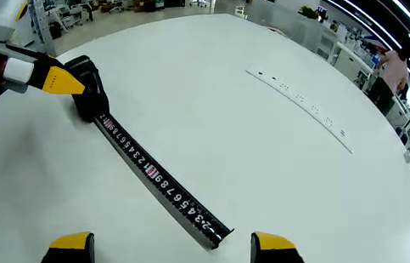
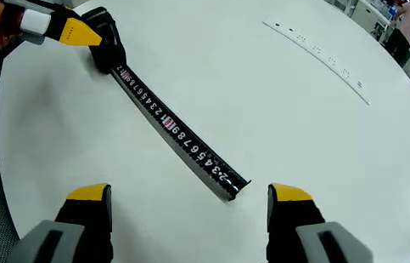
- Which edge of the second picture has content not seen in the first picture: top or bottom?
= bottom
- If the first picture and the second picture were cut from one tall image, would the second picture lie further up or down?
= down
